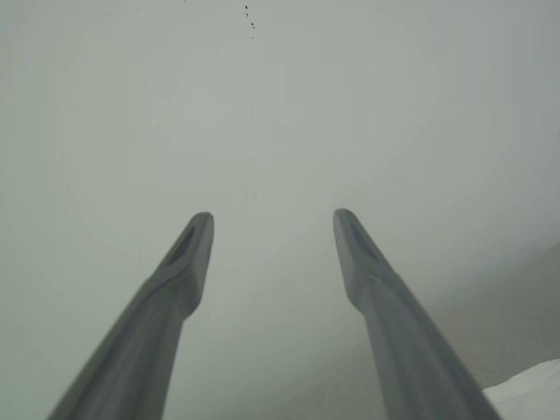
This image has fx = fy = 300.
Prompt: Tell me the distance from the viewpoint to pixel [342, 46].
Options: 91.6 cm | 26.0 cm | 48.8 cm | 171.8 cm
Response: 48.8 cm

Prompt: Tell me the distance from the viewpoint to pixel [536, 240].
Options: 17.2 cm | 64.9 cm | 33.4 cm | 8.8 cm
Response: 64.9 cm

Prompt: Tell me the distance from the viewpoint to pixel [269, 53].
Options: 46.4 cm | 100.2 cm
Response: 46.4 cm

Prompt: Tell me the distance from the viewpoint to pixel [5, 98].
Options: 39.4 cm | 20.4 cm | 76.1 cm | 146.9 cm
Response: 39.4 cm

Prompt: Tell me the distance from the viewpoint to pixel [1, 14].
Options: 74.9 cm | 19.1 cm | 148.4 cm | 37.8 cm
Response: 37.8 cm

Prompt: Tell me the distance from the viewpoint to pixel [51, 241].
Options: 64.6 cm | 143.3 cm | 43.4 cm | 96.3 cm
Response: 43.4 cm

